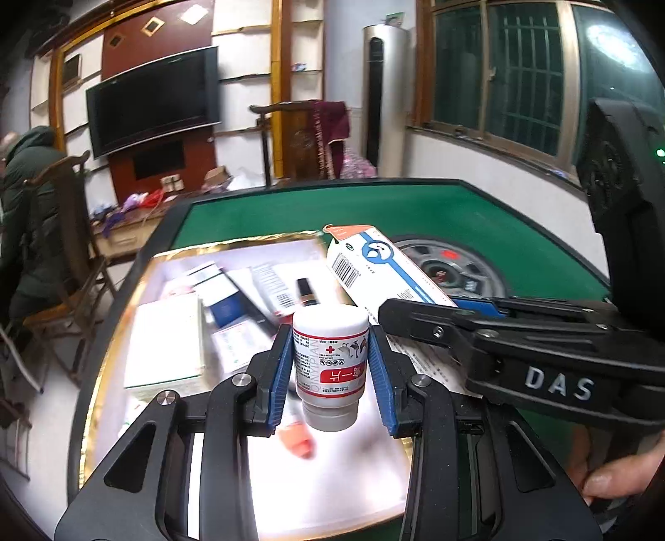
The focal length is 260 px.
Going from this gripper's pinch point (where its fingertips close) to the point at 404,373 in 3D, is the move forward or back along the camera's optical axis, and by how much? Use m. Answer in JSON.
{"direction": "back", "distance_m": 0.048}

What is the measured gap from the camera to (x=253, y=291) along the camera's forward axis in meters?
0.290

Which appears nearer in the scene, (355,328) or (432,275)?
(355,328)

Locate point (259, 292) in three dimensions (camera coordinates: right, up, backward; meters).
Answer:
(-0.075, -0.022, -0.272)

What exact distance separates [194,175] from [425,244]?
2.118m

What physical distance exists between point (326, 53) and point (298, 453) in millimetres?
2317

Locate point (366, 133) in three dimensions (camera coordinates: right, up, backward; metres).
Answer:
(0.286, 1.068, -1.761)

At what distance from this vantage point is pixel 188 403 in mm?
68

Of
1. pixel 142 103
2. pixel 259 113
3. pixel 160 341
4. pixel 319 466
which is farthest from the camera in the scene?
pixel 142 103

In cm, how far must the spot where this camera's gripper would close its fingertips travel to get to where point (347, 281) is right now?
3.5

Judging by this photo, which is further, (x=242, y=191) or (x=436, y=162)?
(x=436, y=162)

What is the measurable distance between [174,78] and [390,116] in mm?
1724

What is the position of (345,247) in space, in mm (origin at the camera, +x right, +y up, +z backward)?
(10, 15, -150)

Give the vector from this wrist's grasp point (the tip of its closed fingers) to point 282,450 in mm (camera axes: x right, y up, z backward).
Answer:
(-33, -93, -20)

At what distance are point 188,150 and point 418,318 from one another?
7.476 feet

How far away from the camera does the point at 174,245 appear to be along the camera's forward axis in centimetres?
39.2

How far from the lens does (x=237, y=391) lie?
0.230 feet

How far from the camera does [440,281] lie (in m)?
0.317

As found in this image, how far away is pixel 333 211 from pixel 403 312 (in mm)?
409

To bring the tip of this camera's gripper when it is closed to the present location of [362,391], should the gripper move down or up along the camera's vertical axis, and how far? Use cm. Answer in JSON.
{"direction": "down", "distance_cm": 2.0}

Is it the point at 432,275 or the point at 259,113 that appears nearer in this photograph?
the point at 432,275

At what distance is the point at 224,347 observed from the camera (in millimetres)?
186

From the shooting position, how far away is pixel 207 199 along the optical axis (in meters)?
0.563

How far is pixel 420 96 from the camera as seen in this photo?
1.616 metres

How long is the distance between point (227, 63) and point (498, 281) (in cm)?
226.3

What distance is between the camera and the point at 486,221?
1.636ft

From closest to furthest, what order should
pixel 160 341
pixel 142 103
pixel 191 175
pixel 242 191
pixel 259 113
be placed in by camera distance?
1. pixel 160 341
2. pixel 242 191
3. pixel 259 113
4. pixel 142 103
5. pixel 191 175
